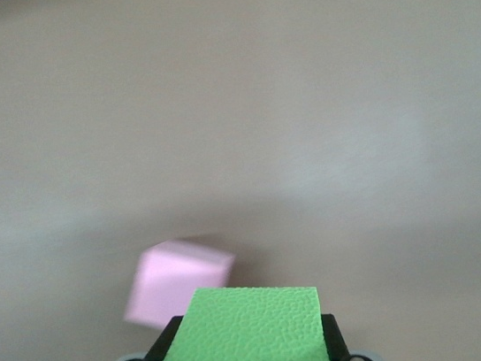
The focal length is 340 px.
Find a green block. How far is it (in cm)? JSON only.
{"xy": [248, 352], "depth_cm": 12.0}
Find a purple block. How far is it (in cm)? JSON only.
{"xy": [177, 267], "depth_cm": 27.4}
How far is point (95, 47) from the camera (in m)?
0.33
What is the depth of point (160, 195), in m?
0.33
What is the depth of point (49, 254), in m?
0.34
